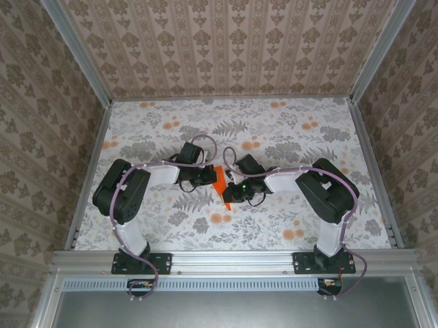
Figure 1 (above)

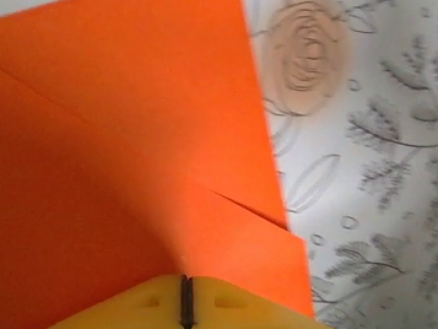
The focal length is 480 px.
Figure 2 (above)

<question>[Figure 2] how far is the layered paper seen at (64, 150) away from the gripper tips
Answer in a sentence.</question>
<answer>The layered paper seen at (64, 150) is 4.0 cm away.</answer>
